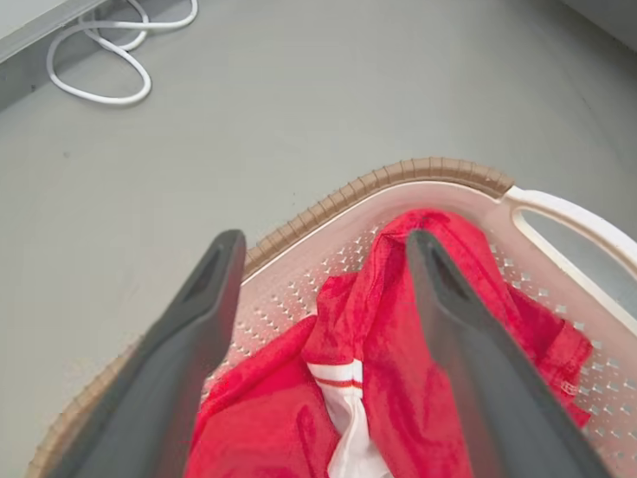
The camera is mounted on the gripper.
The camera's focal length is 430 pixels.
Can you tell how far pixel (270, 10) is from the camera (centimetres)? Leave out the unit.
49.3
distance from camera to pixel (200, 151) (centimetres)? Leave out the unit.
43.4
How far apart, point to point, are pixel (632, 251) and pixel (559, 294) (centimetres)? Leave out the unit.
6.0
How far away from the viewer does pixel (632, 251) sit (centimetres)? Leave out the unit.
17.6
Pixel (221, 35) or pixel (559, 294), farther from camera?
pixel (221, 35)
What distance separates pixel (292, 72) from the camera (centimetres)? Leave out the unit.
45.7
What's the length of the vector from pixel (200, 151) to pixel (292, 72) (centimetres)? Leave out the unit.
13.3
